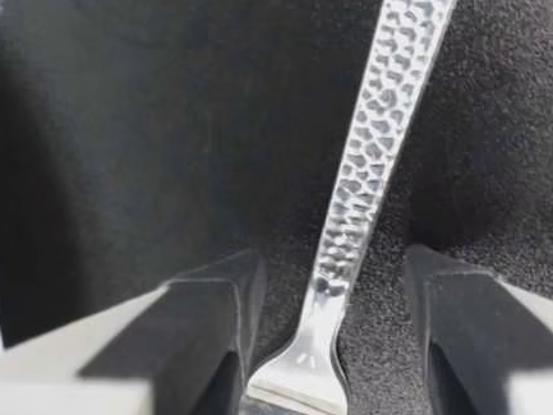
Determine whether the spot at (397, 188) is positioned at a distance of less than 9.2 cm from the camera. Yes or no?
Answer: no
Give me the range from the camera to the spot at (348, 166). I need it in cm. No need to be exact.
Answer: Its depth is about 16 cm.
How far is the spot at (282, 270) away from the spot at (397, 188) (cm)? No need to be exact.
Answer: Close to 3 cm.
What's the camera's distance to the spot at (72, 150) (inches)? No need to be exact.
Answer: About 7 in from the camera.
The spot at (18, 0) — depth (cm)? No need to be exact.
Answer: Depth: 17 cm.
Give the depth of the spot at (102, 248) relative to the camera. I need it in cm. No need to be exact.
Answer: It's 18 cm away.
